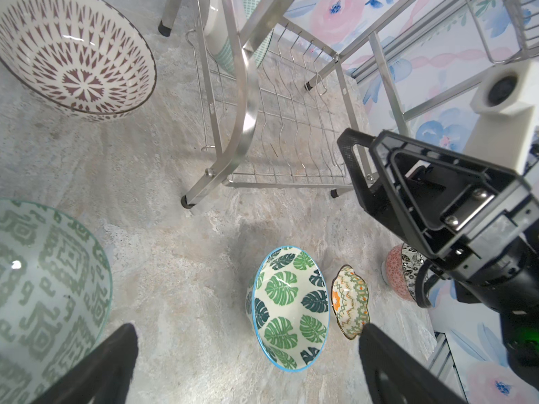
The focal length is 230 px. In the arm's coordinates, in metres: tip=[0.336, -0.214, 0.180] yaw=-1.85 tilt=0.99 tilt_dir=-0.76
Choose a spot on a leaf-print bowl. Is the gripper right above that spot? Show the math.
Leaf-print bowl: at (287, 301)
Going straight down, the gripper lands at: (148, 315)
Gap right in the image ~ 0.176 m
Gap up in the image ~ 0.009 m
Image right, in the arm's axes = (cos(yaw), sin(yaw)) = (cos(-1.85), sin(-1.85)) = (-0.276, -0.961)
Image up, in the arm's axes = (-sin(yaw), cos(yaw)) = (0.961, -0.276)
Move = gap right * image right + gap up * image up = 0.176 * (-0.276, -0.961) + 0.009 * (0.961, -0.276) = (-0.040, -0.172) m
New position = tip + move = (0.336, -0.214) + (-0.040, -0.172) = (0.296, -0.386) m
Distance to move = sqrt((-0.040)**2 + (-0.172)**2) = 0.177 m
Lined up (within 0.02 m)? 0.177 >= 0.02, so no
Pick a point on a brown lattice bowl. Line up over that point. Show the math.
Brown lattice bowl: at (64, 41)
Going straight down, the gripper lands at: (148, 315)
Gap right in the image ~ -0.114 m
Gap up in the image ~ 0.226 m
Image right, in the arm's axes = (cos(yaw), sin(yaw)) = (cos(-1.85), sin(-1.85)) = (-0.276, -0.961)
Image up, in the arm's axes = (-sin(yaw), cos(yaw)) = (0.961, -0.276)
Move = gap right * image right + gap up * image up = -0.114 * (-0.276, -0.961) + 0.226 * (0.961, -0.276) = (0.249, 0.047) m
New position = tip + move = (0.336, -0.214) + (0.249, 0.047) = (0.585, -0.167) m
Distance to move = sqrt(0.249**2 + 0.047**2) = 0.253 m
Lined up before the move (within 0.02 m)? 0.253 >= 0.02, so no
